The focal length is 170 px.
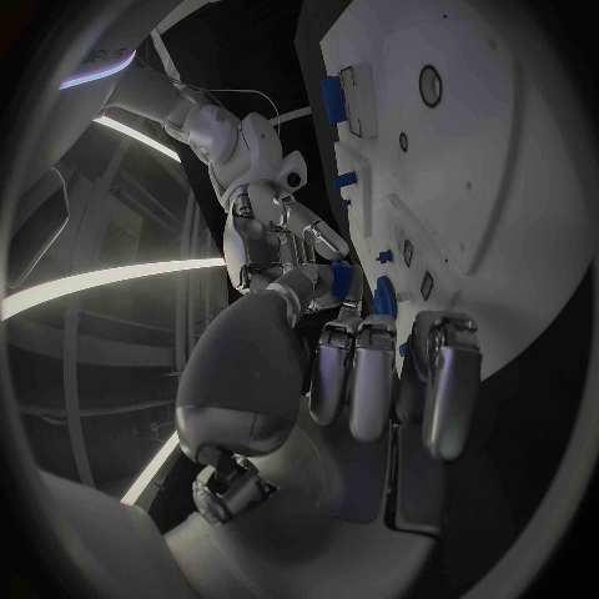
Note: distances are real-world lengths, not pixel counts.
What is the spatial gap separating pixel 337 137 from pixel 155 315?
9.487ft

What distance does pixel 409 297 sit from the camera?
170 millimetres

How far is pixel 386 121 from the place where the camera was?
0.388 ft

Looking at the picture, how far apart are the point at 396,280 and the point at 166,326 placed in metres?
2.99

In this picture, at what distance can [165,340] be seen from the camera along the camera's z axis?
2.09 m

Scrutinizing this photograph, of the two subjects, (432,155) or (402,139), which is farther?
(402,139)

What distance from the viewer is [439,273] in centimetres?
10.0

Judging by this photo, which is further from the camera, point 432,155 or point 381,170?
point 381,170

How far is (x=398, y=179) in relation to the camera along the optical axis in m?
0.12

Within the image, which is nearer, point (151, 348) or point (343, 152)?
point (343, 152)

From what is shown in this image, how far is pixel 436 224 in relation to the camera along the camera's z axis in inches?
3.64

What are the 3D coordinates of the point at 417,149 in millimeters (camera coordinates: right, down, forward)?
(82, -85, 86)

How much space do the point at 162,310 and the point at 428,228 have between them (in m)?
3.06

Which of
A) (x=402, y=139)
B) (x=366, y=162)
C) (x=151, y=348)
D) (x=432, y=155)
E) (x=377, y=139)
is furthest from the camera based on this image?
(x=151, y=348)

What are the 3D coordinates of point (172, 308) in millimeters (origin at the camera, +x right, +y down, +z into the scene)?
(-2113, 115, 2328)

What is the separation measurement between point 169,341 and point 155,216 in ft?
5.47

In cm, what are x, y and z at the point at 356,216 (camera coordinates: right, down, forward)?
(9.9, -12.2, 28.6)

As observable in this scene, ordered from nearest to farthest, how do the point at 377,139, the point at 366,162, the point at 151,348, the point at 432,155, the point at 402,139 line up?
the point at 432,155, the point at 402,139, the point at 377,139, the point at 366,162, the point at 151,348

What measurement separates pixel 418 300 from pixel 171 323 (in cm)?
307.3

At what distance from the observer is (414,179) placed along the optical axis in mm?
101

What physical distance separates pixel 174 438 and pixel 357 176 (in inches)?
82.36

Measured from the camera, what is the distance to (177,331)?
2.33 m

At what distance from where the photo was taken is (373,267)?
295mm
